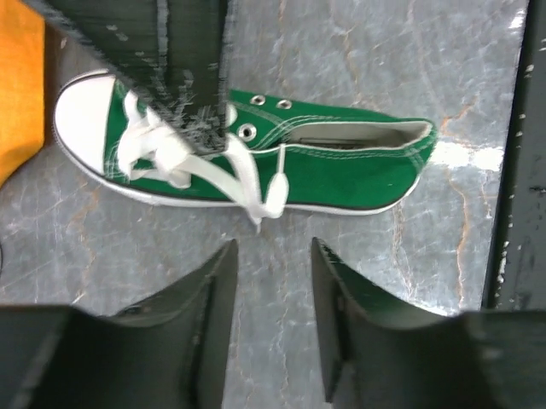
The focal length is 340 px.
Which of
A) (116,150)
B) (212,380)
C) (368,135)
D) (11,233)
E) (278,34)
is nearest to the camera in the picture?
(212,380)

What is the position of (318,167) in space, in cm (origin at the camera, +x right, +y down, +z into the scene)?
(2.4, -2.3, 19.8)

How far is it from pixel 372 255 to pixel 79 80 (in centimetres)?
24.0

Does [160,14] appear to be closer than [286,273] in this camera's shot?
Yes

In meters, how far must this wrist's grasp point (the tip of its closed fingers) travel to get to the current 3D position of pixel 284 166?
0.07

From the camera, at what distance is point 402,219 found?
9.03 inches

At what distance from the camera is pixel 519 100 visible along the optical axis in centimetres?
21.9

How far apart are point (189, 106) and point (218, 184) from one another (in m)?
0.07

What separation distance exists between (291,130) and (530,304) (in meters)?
0.19

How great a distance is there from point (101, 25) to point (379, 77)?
0.19 metres

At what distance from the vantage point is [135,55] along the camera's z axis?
109 mm

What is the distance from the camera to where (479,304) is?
219 mm

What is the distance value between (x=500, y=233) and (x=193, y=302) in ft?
0.71

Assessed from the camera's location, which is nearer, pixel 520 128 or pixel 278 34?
pixel 520 128

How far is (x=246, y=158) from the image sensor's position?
0.507ft

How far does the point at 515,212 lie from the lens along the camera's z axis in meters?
0.22

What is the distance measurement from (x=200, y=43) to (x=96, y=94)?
14.9 centimetres

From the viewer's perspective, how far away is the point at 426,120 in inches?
6.20

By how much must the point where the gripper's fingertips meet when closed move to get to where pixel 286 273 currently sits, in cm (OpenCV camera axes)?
(0.7, 3.1, 9.2)

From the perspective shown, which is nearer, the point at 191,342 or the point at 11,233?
the point at 191,342

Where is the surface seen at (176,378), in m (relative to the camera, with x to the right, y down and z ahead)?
(-0.019, 0.032, 0.061)

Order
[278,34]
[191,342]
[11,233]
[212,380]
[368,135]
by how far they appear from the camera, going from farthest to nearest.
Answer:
[11,233] > [278,34] > [368,135] > [212,380] > [191,342]

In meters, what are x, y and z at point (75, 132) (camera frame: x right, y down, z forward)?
(-0.143, -0.052, 0.233)

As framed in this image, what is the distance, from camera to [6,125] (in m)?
0.25

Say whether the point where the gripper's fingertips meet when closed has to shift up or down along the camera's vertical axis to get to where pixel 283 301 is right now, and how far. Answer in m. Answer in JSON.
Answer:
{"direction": "down", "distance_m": 0.050}

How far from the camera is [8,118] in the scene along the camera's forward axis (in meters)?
0.25

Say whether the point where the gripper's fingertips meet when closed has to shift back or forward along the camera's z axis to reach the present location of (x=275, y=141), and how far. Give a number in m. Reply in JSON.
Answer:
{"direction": "forward", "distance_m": 0.037}
